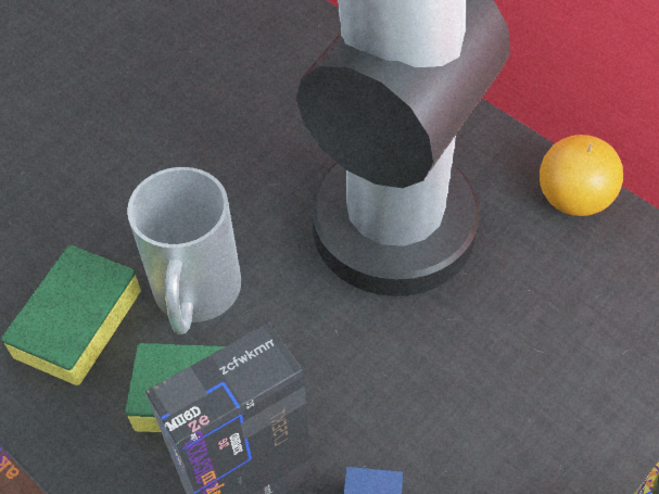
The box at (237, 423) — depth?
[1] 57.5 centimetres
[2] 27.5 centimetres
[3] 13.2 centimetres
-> 1
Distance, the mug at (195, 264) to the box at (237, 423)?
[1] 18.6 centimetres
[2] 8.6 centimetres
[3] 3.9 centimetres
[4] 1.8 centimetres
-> 1
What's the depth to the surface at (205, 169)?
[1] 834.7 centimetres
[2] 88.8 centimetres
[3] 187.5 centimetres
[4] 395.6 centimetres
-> 2
